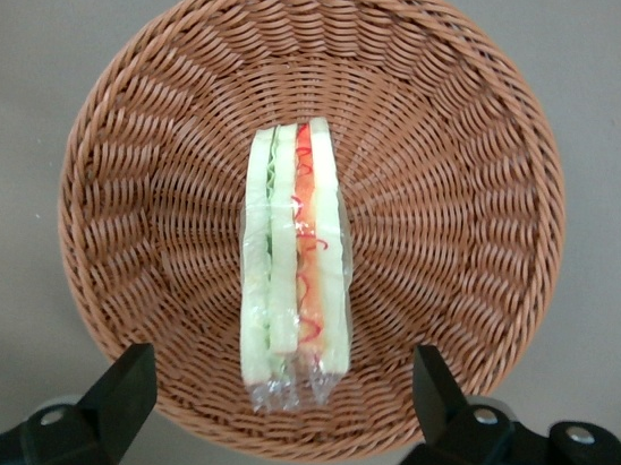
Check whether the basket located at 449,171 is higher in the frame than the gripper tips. Yes
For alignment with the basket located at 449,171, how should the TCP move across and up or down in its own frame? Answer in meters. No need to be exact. Right 0.10 m and up 0.06 m
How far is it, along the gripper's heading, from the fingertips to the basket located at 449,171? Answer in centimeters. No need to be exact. 13 cm
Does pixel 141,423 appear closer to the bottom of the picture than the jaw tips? Yes
